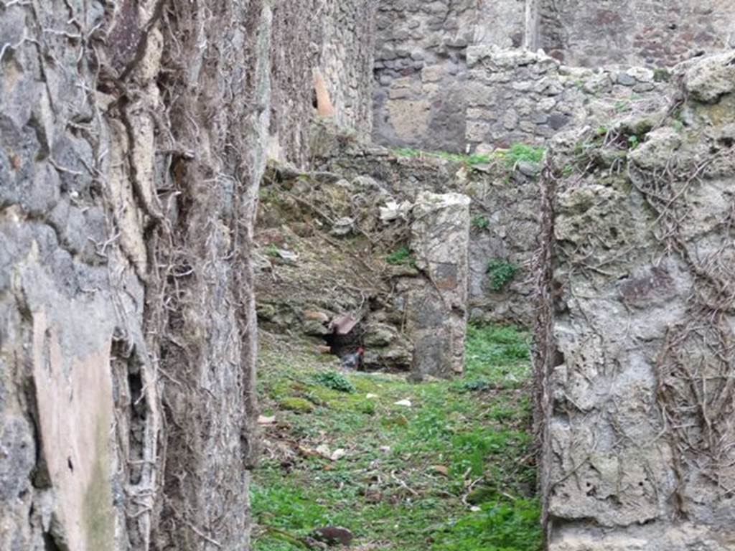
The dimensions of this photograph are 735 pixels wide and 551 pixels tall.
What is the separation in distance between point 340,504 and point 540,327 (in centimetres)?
129

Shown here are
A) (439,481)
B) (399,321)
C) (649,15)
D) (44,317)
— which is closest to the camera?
(44,317)

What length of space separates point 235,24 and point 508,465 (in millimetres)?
2835

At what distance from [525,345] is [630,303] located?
5.58 metres

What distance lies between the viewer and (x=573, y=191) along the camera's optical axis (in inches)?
176

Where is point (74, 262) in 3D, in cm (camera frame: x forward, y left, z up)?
(271, 64, 3)

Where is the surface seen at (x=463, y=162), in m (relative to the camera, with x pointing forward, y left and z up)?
(11.16, -0.87, 1.02)

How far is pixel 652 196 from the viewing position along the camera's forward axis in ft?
14.2

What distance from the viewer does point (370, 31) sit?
571 inches

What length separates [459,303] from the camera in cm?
905

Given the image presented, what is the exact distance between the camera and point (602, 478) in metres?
4.27

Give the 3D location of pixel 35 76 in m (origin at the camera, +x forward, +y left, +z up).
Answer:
(2.45, 0.66, 0.40)

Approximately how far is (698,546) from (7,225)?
281 centimetres

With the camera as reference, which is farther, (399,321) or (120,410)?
(399,321)

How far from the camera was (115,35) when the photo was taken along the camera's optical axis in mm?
3035

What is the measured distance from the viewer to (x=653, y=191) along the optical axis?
4328mm

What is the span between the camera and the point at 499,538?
5.08 m

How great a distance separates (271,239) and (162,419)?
614 centimetres

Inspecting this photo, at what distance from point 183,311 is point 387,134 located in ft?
37.2

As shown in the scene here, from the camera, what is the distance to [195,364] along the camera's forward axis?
367 centimetres

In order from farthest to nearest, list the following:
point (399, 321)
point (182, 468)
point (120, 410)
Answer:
point (399, 321) > point (182, 468) > point (120, 410)

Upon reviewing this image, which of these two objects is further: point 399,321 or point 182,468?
point 399,321

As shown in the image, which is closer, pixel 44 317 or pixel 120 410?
pixel 44 317
